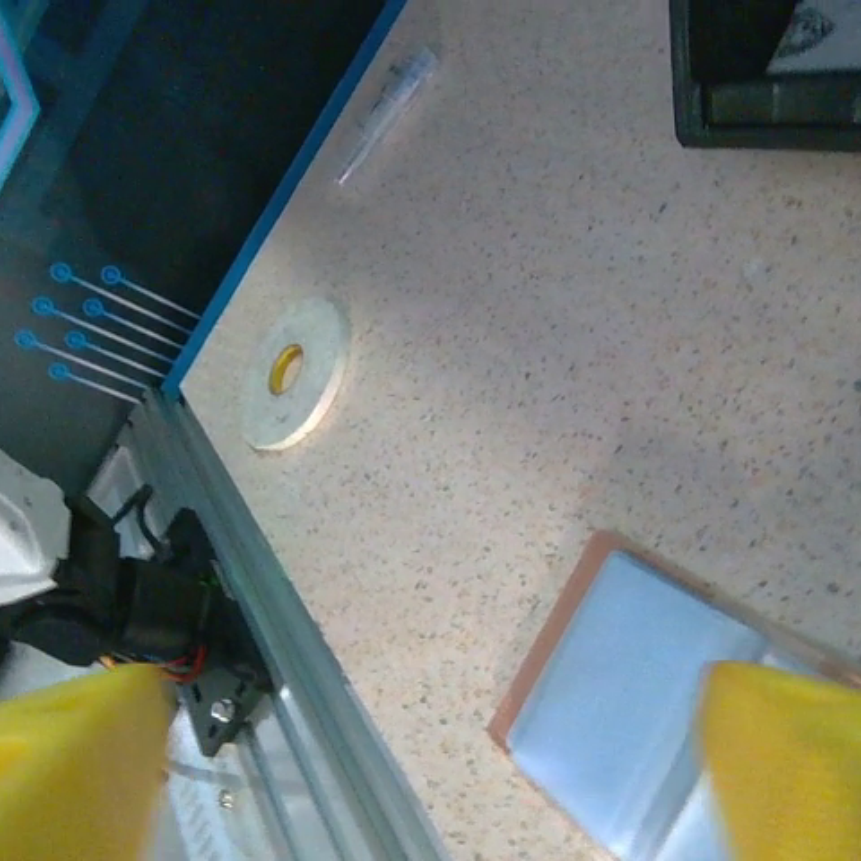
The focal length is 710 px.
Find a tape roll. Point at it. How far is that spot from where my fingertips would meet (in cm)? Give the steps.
Where the fingertips would meet: at (432, 698), depth ≈ 9.3 cm
Tape roll: at (295, 375), depth ≈ 53.0 cm
Ahead = object depth − fingertip depth = 53.0 − 9.3 = 43.7 cm
Right of the fingertips ≈ -9.7 cm
Down from the fingertips ≈ -8.1 cm
Distance = √(ahead² + right² + down²) = √(43.7² + (-9.7)² + (-8.1)²) = 45.5 cm
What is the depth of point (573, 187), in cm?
39.3
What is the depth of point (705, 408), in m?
0.293
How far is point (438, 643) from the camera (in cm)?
35.2
